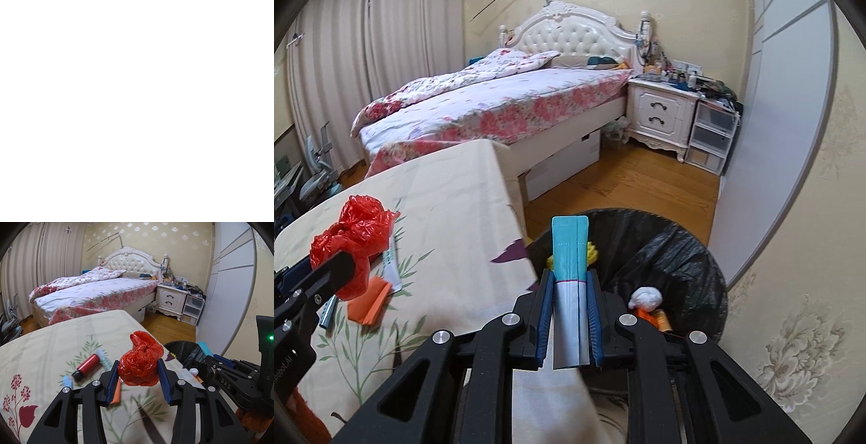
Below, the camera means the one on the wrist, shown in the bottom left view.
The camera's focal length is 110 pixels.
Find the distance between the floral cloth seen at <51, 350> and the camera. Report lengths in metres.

0.224 m.

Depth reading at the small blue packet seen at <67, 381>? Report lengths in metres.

0.163 m.

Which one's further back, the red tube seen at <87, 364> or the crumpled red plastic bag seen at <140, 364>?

The red tube.

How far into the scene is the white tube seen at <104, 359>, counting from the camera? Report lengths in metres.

0.212 m.

